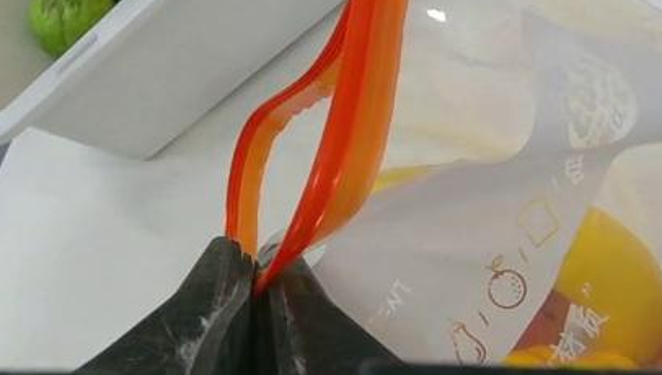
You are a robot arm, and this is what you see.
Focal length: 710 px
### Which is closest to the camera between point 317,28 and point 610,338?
Point 610,338.

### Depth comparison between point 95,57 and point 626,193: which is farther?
Point 95,57.

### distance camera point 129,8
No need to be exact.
About 0.41 m.

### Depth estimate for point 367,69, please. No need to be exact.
About 0.12 m.

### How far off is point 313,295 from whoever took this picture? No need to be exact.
About 0.11 m.

